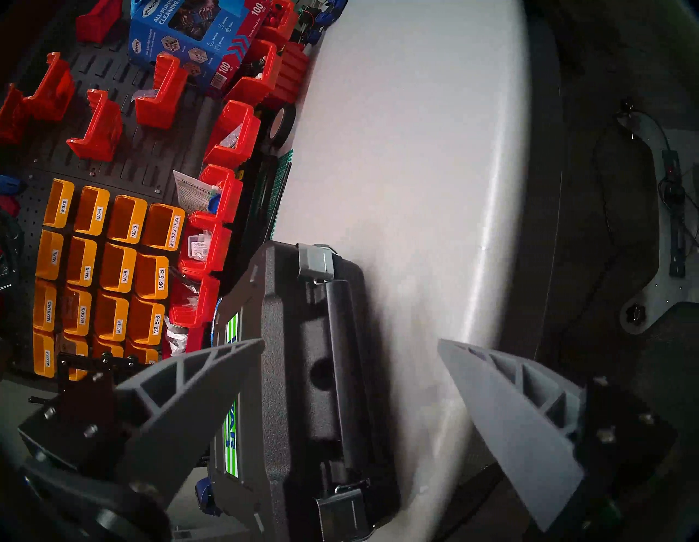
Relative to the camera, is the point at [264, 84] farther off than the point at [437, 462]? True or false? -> true
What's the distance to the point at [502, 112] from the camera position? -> 19.5 cm
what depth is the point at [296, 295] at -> 21.9 cm
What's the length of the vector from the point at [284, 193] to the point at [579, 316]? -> 92.1 cm
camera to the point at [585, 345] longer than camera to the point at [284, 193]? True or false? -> true
